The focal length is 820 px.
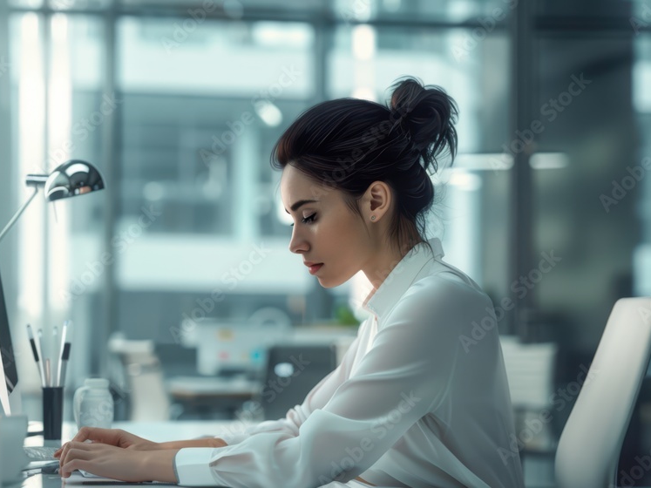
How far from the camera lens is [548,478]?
4776mm

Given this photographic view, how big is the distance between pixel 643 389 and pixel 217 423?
12.3 feet

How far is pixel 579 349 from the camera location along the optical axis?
17.4 ft

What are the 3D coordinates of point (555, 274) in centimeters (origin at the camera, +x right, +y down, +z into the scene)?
(151, 20, 541)

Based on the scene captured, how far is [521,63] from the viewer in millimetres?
5602

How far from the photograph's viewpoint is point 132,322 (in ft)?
18.7

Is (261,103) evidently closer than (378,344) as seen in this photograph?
No

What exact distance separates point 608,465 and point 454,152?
1.95 feet

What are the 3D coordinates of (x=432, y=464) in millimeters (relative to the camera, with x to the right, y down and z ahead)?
(165, 339, 1262)

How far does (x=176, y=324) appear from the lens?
5775 millimetres

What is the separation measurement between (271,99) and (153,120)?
2.85ft

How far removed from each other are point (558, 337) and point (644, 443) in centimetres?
81

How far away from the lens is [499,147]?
5.75m

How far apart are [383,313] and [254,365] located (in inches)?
165

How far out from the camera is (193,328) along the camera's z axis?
577 centimetres

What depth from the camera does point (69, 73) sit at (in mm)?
5636

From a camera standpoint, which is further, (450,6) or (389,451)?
(450,6)

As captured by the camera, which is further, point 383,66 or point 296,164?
point 383,66

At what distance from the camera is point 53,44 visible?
5613 mm

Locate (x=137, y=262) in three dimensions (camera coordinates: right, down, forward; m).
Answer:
(-1.33, 0.13, 5.72)

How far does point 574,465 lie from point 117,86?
16.3 feet
